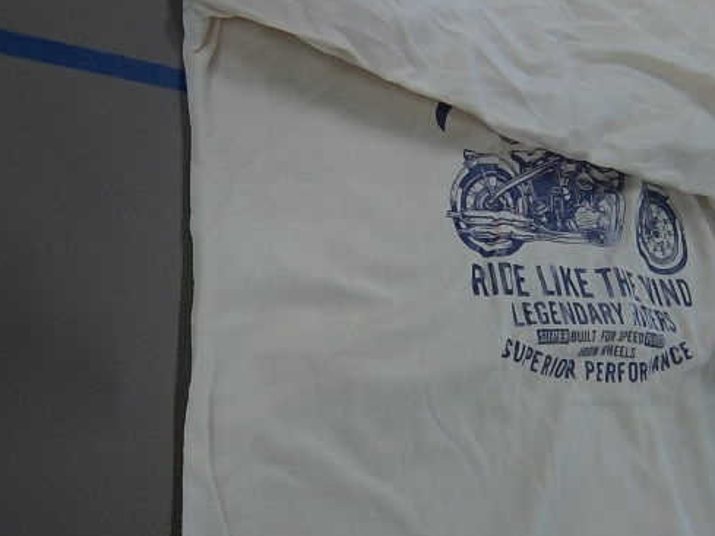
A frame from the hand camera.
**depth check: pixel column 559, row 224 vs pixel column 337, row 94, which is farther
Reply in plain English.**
The farther one is pixel column 559, row 224.

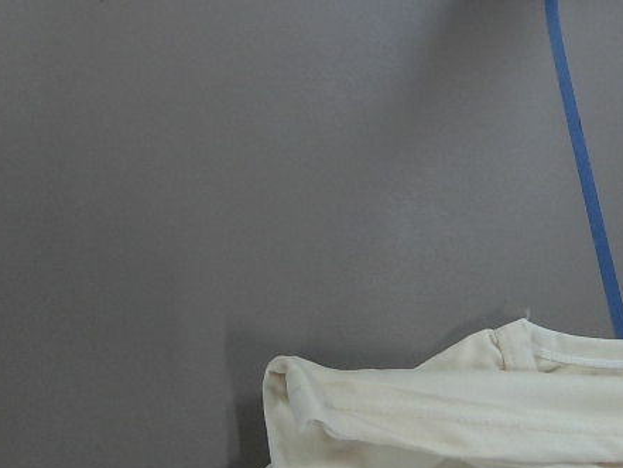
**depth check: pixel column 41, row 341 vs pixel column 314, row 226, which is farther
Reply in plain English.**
The farther one is pixel column 314, row 226.

